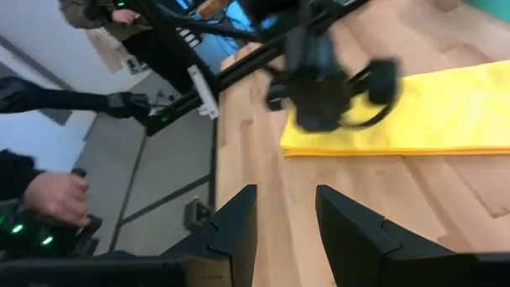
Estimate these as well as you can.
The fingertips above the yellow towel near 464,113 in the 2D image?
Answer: No.
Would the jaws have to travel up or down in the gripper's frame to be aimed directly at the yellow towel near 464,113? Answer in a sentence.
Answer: Go down.
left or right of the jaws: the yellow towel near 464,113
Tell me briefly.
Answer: My answer: right.
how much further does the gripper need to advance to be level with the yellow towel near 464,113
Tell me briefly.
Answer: About 0.252 meters.
